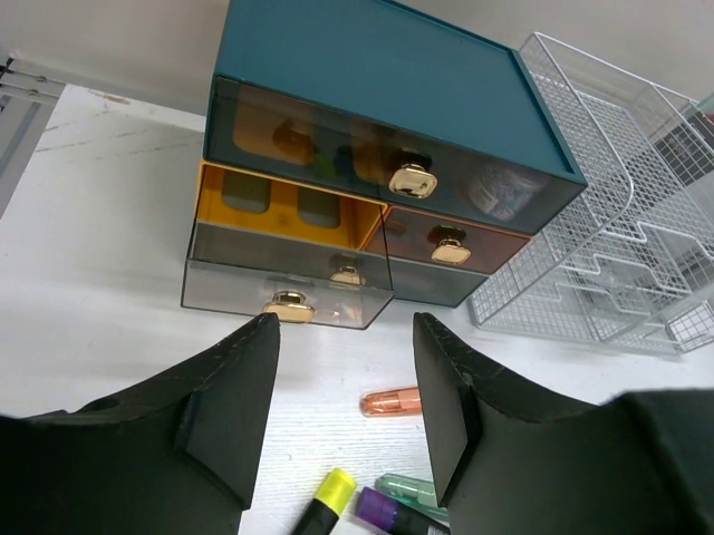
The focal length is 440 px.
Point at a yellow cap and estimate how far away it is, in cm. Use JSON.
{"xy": [336, 490], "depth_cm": 37.3}
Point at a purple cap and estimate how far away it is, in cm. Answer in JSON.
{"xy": [375, 509], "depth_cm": 37.6}
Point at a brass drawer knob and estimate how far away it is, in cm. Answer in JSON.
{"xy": [291, 307], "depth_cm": 32.2}
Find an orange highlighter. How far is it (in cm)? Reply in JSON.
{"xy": [403, 401], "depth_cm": 45.0}
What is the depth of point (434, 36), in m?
0.454
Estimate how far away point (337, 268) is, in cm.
47.0
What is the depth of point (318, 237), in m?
0.433
